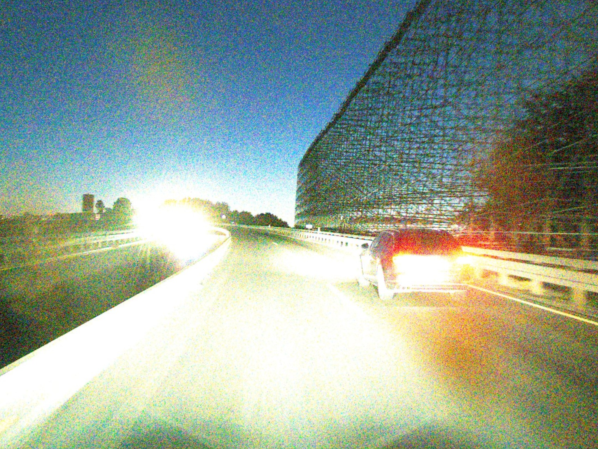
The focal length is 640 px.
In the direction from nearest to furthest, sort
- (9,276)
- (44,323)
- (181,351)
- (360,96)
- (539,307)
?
(181,351) < (44,323) < (539,307) < (9,276) < (360,96)

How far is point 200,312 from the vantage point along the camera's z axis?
10.9m

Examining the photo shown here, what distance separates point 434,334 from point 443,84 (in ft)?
93.7

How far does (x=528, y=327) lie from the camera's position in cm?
984

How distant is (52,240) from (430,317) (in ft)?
65.1

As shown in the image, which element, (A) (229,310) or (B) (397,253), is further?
(B) (397,253)

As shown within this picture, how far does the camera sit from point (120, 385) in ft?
19.5

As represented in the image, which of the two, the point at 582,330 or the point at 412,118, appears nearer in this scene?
the point at 582,330

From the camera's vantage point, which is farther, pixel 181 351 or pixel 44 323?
pixel 44 323

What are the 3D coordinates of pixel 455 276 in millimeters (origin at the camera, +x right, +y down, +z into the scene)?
(2809, 892, 11447)

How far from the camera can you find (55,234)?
27.7m

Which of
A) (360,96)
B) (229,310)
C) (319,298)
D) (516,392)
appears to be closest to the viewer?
(516,392)

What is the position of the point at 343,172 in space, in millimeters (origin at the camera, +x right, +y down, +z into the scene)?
(5519, -6161, 78916)

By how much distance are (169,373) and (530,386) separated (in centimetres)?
361

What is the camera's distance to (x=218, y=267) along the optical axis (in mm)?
21841

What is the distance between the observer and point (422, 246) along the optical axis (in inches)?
462

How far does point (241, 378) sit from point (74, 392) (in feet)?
5.24

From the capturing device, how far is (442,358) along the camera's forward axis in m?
7.33

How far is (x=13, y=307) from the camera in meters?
11.2

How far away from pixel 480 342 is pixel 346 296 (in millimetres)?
5388

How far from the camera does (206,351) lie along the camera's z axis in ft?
25.1

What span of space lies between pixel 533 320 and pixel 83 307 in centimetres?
780

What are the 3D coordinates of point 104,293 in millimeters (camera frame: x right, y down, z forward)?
(-4185, 1414, 13668)
